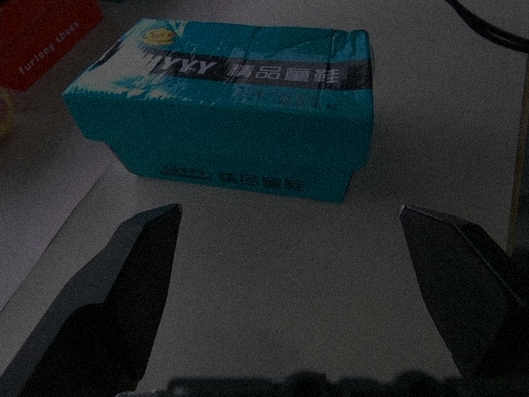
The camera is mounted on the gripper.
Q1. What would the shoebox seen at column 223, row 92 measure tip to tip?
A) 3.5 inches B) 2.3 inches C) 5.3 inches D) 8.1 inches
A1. D

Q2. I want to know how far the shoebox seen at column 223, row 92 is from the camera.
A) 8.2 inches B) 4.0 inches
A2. A

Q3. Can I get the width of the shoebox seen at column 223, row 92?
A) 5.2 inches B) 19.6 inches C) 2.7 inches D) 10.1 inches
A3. A

